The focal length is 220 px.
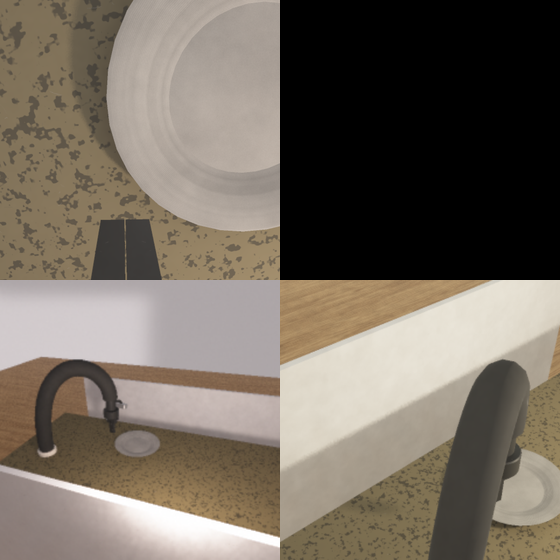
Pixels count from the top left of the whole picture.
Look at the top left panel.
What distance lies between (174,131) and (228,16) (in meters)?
0.10

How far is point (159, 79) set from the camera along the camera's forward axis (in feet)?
0.58

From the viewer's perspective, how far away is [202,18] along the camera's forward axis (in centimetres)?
17.1

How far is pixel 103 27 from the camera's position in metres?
0.17

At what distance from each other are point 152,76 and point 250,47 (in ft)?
0.27

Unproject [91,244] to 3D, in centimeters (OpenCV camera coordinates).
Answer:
(-4.9, 10.5, 21.8)

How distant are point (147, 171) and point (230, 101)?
0.09 meters

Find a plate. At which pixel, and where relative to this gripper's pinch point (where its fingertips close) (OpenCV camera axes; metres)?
(214,108), offset (0.071, -0.077, 0.067)

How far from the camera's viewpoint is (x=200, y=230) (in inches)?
8.85

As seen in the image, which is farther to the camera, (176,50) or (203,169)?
(203,169)

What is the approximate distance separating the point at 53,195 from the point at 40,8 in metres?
0.16

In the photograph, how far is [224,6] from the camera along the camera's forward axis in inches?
6.72

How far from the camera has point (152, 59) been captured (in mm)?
170

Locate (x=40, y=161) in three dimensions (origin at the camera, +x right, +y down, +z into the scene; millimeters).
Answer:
(-90, 20, 192)

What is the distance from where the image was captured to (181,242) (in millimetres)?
226

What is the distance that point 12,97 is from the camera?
176 millimetres

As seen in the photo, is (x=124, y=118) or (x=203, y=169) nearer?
(x=124, y=118)
